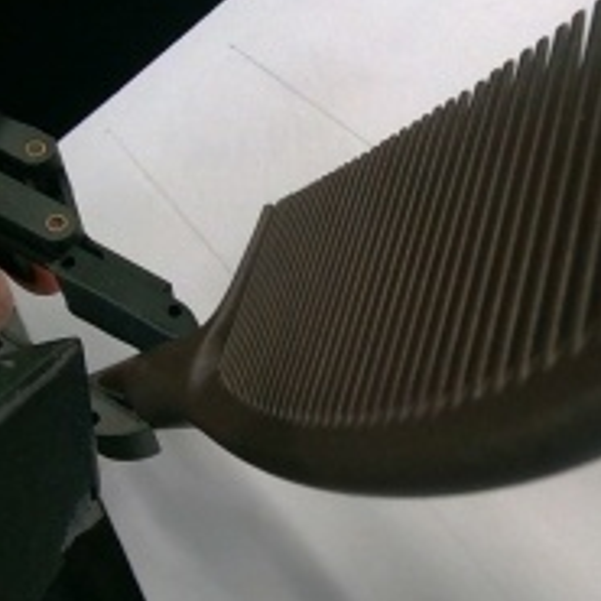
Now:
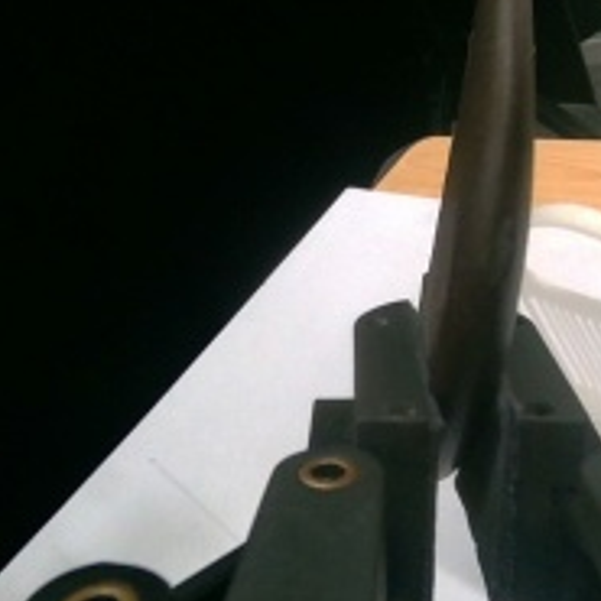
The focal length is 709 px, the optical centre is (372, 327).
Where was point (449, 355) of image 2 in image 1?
on the gripper
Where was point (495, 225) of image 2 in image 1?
moved
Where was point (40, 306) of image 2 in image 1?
out of view
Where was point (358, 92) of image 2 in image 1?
out of view
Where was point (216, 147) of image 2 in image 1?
out of view
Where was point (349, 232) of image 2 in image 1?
out of view
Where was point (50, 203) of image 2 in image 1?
out of view
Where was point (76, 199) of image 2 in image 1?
out of view
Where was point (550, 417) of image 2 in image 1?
on the gripper
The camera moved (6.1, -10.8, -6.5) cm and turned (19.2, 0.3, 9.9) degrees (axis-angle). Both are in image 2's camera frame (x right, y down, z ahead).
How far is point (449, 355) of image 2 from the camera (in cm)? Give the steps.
Match in image 1: it moves with the camera, so can't triangulate
Depth by eye ≈ 8.5 cm
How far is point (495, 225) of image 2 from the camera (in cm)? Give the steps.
Match in image 1: it moved, so can't triangulate
Depth by eye ≈ 7.8 cm
